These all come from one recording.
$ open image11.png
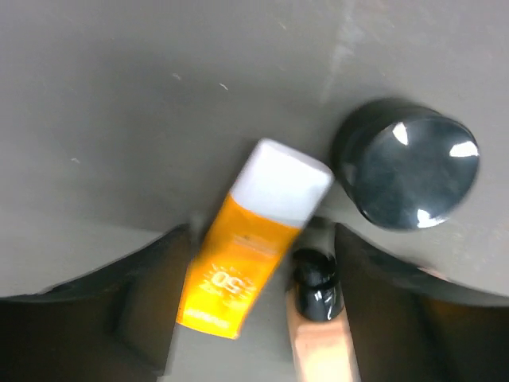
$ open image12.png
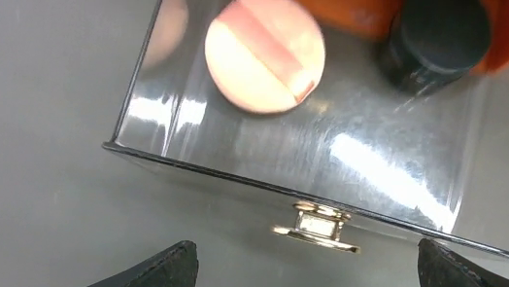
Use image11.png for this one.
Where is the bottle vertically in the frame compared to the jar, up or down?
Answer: down
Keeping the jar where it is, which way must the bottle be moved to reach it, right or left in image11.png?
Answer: right
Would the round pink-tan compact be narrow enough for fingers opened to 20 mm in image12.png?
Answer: no
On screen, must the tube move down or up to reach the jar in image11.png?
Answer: up
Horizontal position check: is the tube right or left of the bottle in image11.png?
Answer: left
